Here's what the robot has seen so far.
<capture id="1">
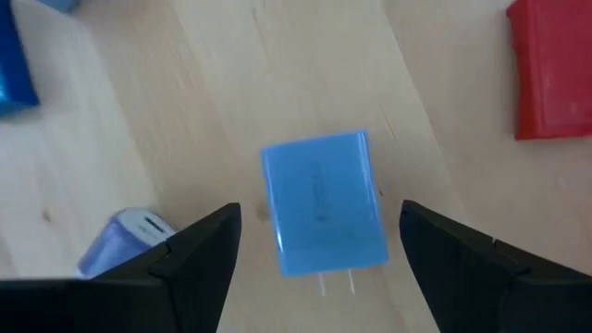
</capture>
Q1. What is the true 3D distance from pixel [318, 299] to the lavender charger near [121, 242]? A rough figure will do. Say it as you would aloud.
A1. Nine centimetres

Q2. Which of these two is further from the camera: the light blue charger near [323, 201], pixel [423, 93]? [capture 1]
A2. Pixel [423, 93]

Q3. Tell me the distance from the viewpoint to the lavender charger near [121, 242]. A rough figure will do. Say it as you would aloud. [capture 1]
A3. Twelve centimetres

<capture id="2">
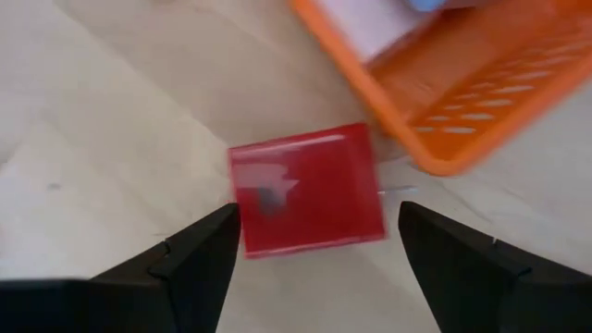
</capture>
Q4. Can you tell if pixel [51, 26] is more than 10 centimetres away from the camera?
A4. Yes

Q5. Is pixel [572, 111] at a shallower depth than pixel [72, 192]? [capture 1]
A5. Yes

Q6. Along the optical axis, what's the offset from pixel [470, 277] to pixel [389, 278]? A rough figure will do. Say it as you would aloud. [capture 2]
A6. Six centimetres

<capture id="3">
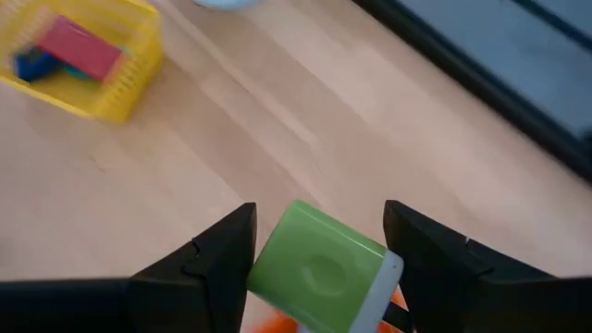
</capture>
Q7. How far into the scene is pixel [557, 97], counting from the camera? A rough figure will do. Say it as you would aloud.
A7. Thirty-one centimetres

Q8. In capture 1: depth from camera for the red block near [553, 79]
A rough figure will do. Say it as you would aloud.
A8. Twelve centimetres

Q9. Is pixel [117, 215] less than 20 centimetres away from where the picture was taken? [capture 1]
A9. Yes

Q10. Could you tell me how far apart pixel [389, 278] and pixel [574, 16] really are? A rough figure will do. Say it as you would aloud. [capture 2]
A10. Thirteen centimetres

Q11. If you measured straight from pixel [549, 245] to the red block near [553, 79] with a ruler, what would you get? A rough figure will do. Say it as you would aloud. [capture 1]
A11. Seven centimetres

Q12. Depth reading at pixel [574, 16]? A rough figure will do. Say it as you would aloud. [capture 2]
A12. Twelve centimetres

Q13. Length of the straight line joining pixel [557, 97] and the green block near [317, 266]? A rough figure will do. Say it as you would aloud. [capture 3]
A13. Thirty-six centimetres

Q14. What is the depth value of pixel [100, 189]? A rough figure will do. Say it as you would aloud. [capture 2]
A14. Fifteen centimetres

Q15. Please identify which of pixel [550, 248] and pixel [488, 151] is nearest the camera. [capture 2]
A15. Pixel [488, 151]

